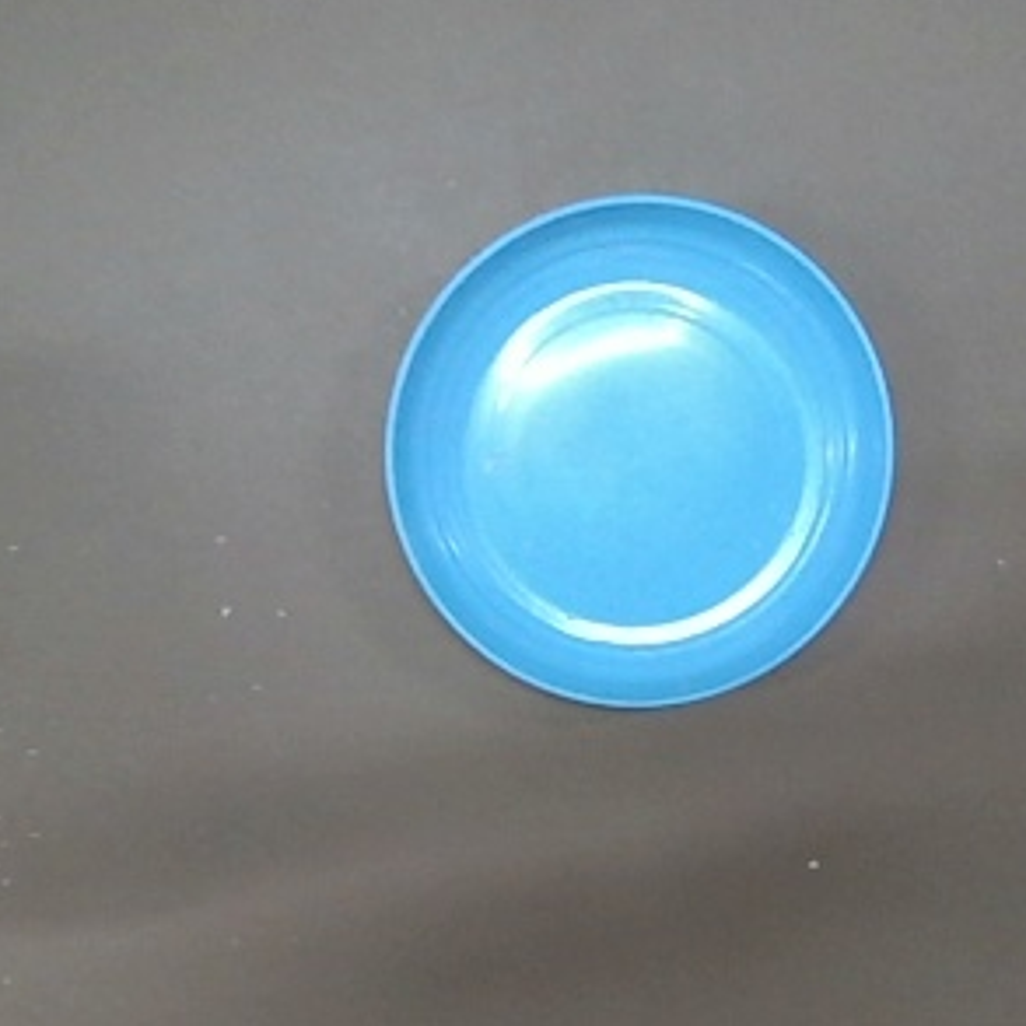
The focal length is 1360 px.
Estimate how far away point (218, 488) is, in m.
0.558
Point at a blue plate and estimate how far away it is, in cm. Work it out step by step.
Position in the image: (642, 421)
Edges: (413, 565), (867, 338)
Apparent size = √((867 - 413)² + (565 - 338)²) = 508 px
Physical size ≈ 19.8 cm
Distance from the camera = focal length × physical size / apparent size = 1360 × 19.8 / 508 = 53.0 cm
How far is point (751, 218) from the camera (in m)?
0.542
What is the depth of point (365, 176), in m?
0.538
